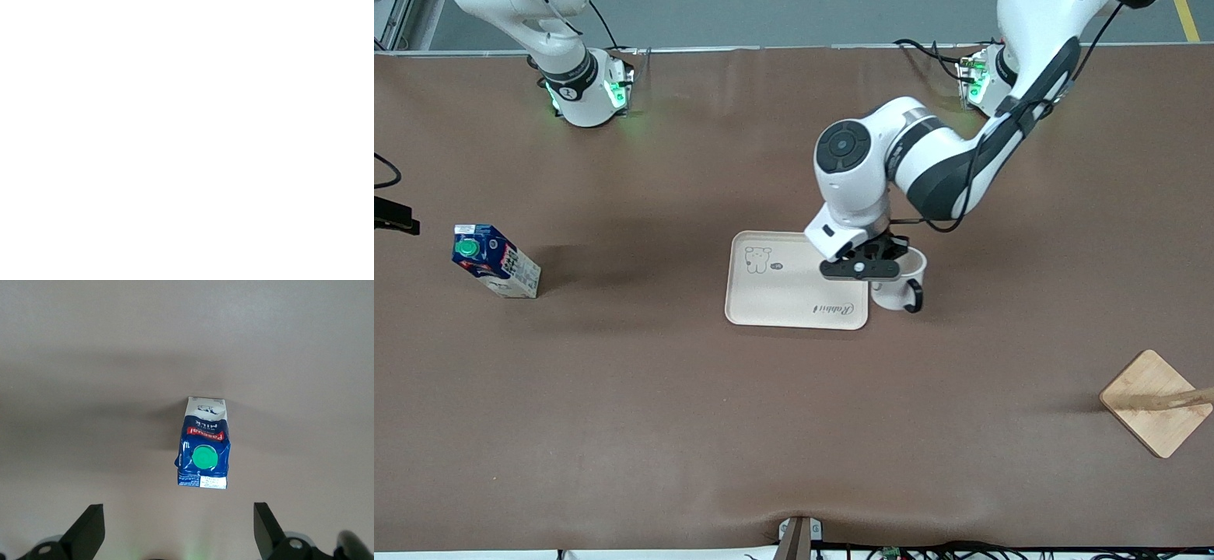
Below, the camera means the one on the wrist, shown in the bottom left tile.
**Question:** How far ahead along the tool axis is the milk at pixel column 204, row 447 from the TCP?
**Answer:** 18.4 cm

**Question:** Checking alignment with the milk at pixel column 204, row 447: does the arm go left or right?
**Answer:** Right

